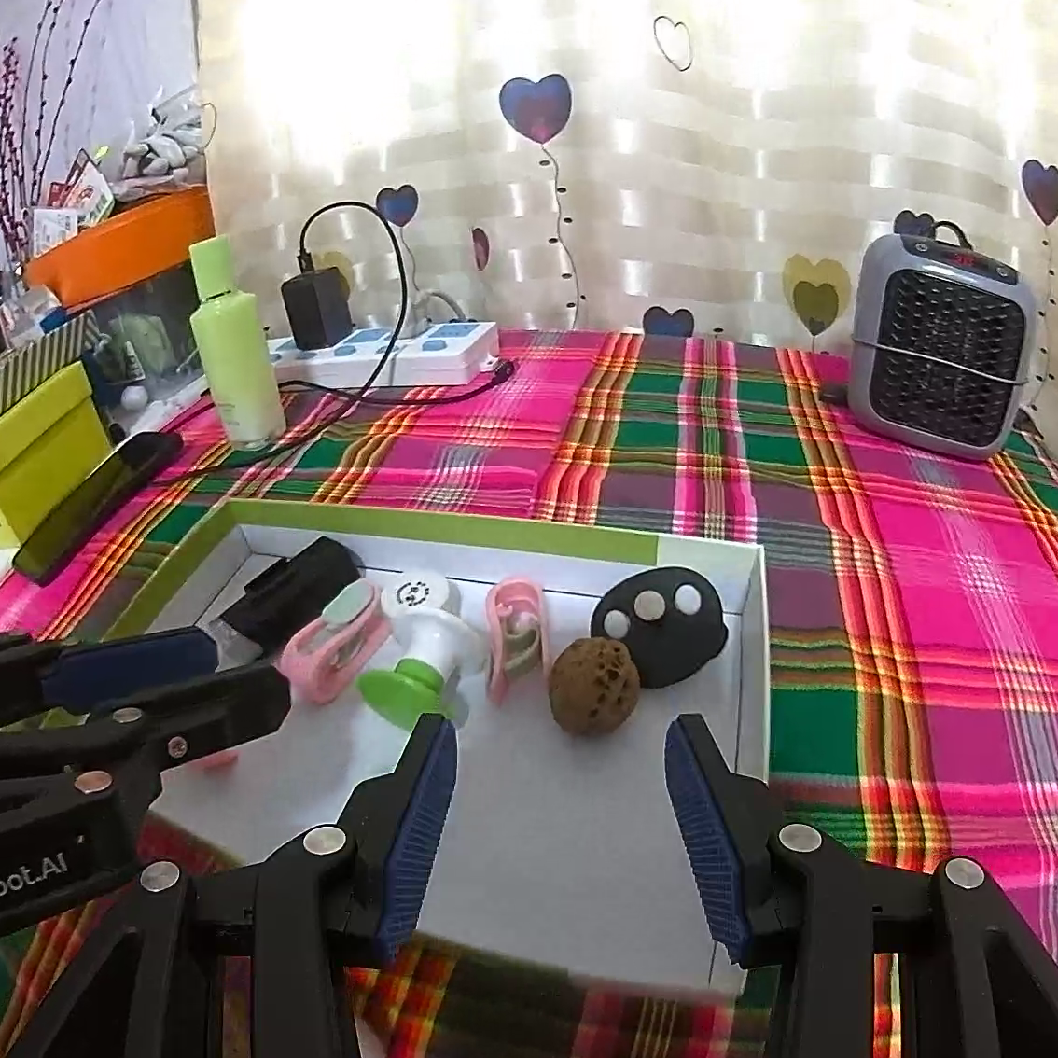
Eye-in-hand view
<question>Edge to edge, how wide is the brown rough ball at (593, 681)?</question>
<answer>2.7 cm.</answer>
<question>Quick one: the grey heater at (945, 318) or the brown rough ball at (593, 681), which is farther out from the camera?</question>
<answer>The grey heater.</answer>
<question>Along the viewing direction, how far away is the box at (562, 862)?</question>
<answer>15.1 cm.</answer>
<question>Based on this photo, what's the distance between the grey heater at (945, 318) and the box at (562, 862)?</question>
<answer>33.3 cm.</answer>
